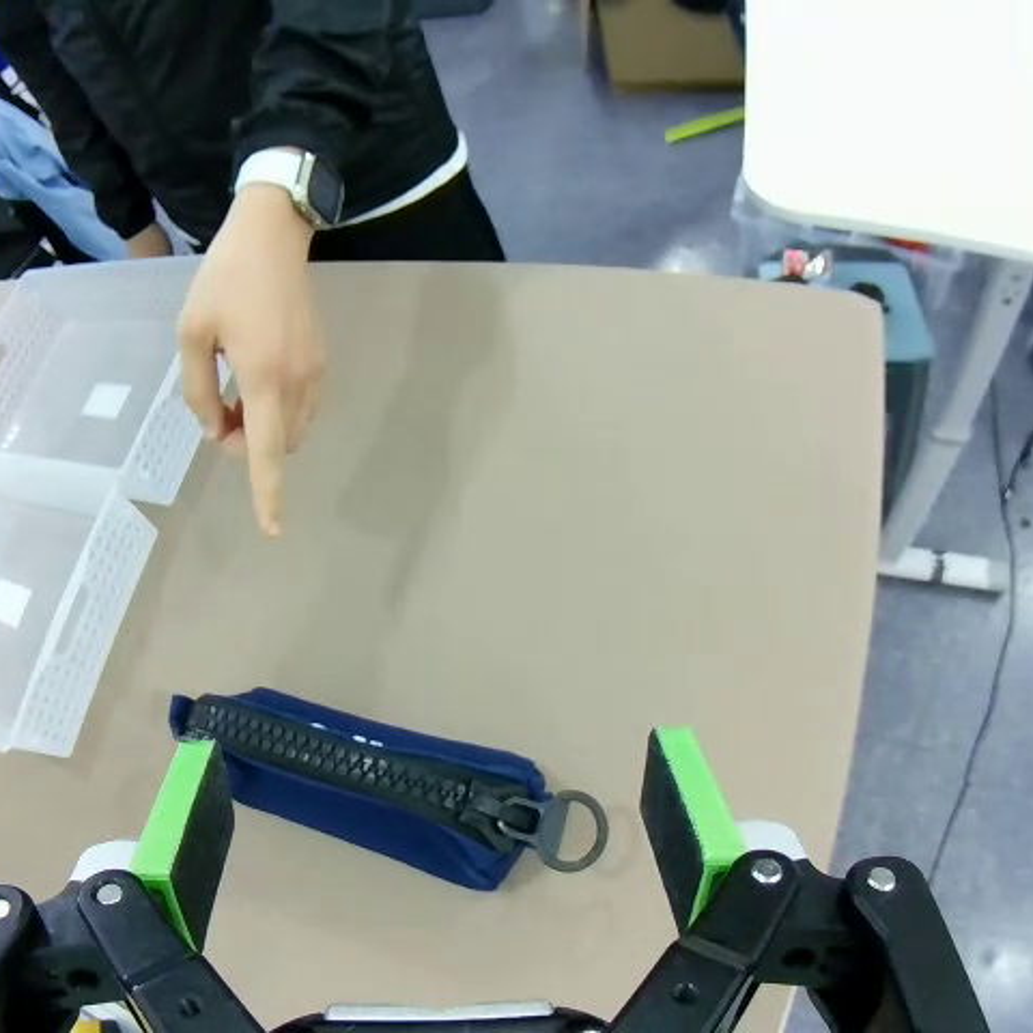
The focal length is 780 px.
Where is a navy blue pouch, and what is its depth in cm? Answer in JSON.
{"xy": [450, 808], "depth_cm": 35.8}
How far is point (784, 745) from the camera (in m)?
0.40
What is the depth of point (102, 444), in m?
0.67
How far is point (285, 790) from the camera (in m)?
0.46
